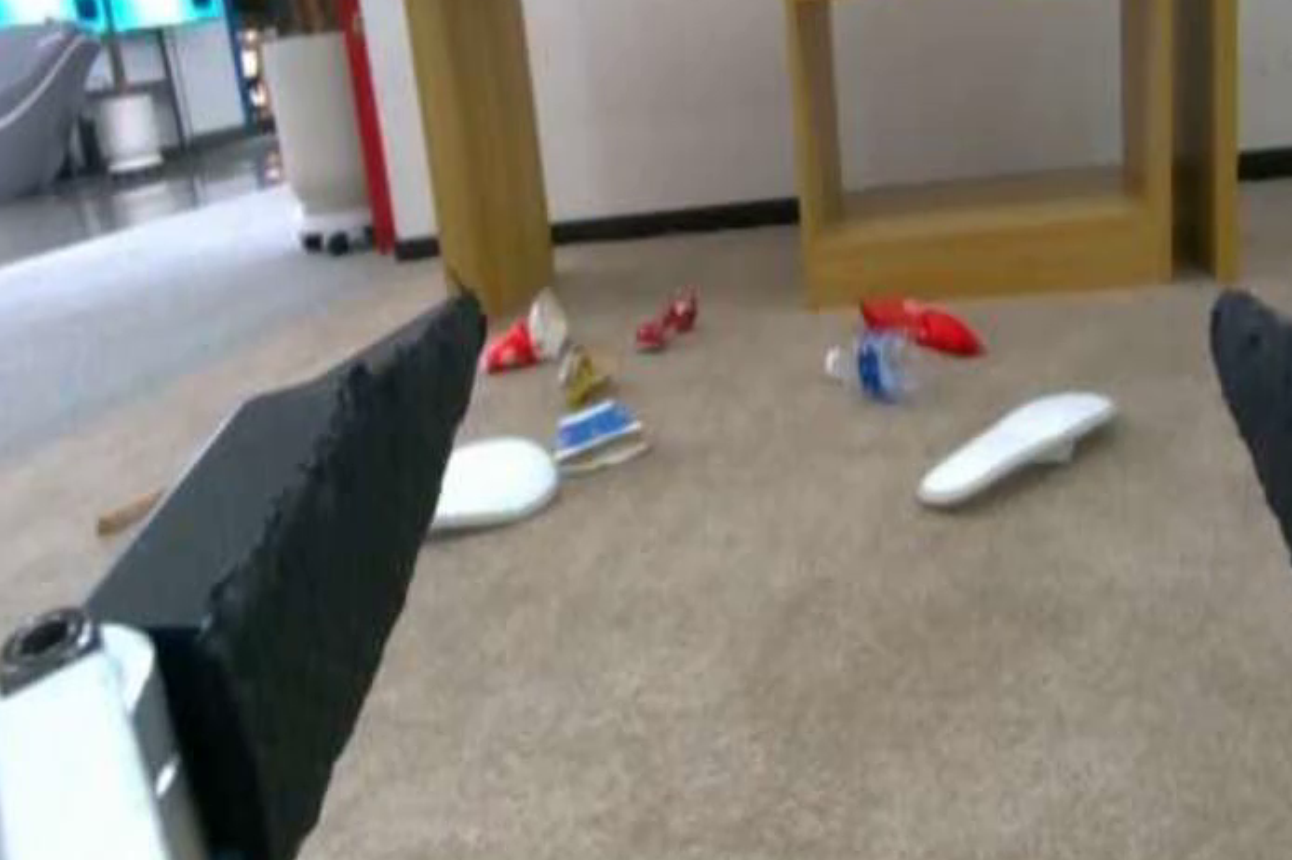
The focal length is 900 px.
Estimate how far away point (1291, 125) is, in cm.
183.5
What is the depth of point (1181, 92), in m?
1.43
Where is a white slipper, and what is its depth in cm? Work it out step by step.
Location: (1037, 434)
Edges: (922, 482), (1113, 404)
Apparent size = √((1113 − 922)² + (482 − 404)²) = 206 px
True size ≈ 22.2 cm
Distance from the camera = focal length × true size / apparent size = 900 × 22.2 / 206 = 97.0 cm
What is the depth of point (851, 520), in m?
0.89
